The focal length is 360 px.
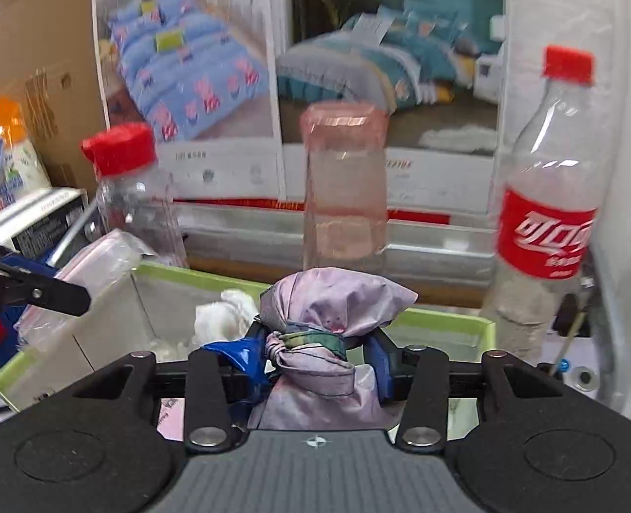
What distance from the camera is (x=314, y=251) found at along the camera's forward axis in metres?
0.236

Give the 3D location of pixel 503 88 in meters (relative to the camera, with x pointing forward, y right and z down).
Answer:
(0.246, 0.154, -0.136)

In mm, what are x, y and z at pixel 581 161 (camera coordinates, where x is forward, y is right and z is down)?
(147, 138, -48)

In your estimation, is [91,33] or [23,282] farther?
[91,33]

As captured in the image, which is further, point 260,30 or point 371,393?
point 260,30

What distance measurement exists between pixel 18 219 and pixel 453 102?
0.424 m

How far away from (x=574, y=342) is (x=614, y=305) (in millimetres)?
140

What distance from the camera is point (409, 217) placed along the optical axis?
0.327m

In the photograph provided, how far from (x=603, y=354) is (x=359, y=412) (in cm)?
15.4

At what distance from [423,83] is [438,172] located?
80 millimetres

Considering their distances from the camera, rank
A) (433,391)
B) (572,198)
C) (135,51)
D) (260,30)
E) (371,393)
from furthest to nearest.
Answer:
(135,51) > (260,30) > (572,198) > (371,393) > (433,391)

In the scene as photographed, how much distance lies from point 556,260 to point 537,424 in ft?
0.486

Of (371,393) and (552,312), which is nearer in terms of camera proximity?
(371,393)

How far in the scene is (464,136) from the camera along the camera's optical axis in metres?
0.277

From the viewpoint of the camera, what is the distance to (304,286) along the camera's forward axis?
0.405 ft

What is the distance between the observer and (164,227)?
274mm

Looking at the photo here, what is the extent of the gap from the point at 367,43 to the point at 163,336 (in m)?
0.300

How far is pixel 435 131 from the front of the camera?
0.922 feet

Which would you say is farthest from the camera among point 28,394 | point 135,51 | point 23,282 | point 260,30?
point 135,51

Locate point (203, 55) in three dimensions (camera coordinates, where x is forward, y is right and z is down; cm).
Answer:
(28.0, -10.1, -18.0)

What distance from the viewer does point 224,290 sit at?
0.783 feet

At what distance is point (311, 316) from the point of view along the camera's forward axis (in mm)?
118

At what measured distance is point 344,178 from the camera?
19.9 centimetres
